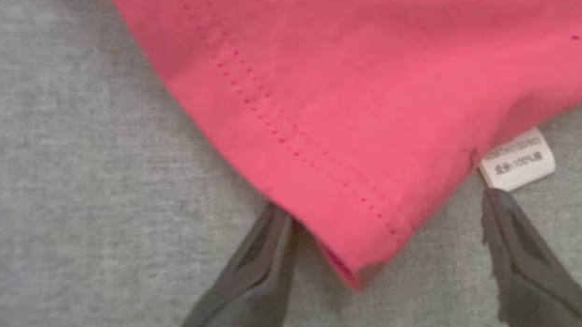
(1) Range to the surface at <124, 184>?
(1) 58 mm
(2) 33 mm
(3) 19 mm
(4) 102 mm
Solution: (4) 102 mm
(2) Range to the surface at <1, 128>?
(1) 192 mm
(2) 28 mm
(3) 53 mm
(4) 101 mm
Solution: (4) 101 mm
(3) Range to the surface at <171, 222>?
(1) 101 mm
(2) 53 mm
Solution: (1) 101 mm
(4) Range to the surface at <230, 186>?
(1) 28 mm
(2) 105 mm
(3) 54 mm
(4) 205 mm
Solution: (2) 105 mm
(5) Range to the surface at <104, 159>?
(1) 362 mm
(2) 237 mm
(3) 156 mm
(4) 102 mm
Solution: (4) 102 mm
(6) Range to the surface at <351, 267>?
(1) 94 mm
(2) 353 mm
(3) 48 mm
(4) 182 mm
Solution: (1) 94 mm
